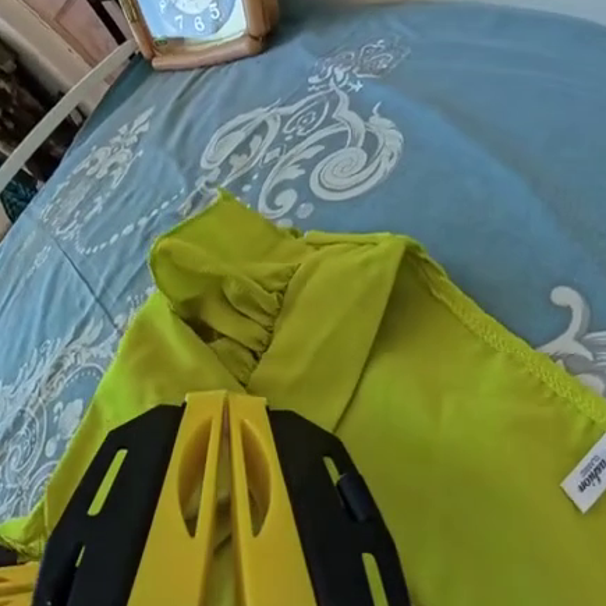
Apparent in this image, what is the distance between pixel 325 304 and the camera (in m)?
0.186

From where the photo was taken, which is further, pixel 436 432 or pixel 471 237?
pixel 471 237

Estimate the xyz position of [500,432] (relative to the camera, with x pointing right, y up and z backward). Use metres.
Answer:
(0.080, -0.045, -0.140)

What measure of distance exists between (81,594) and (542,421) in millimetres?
164

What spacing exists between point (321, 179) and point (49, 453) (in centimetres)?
29.4

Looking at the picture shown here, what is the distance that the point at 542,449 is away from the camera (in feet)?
0.438

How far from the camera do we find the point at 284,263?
0.210 metres

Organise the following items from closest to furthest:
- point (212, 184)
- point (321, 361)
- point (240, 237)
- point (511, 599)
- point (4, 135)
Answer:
point (511, 599) → point (321, 361) → point (240, 237) → point (212, 184) → point (4, 135)

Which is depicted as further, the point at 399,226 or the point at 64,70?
the point at 64,70

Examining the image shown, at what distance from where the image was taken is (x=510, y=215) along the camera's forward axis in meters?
0.206

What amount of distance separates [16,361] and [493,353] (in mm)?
427

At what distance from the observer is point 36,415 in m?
0.275

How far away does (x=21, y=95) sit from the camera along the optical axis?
1.251 meters

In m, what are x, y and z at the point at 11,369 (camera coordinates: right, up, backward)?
(-0.308, -0.056, -0.336)

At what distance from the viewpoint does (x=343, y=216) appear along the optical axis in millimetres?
254

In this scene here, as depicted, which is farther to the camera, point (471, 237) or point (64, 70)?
point (64, 70)

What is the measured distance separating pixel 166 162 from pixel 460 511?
0.419m

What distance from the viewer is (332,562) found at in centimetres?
6.3

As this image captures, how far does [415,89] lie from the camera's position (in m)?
0.302

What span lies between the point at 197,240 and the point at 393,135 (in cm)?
16.6

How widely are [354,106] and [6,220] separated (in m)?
2.451

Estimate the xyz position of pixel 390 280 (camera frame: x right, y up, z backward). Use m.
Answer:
(0.039, 0.011, -0.177)

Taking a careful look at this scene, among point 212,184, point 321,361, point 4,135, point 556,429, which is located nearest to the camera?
point 556,429
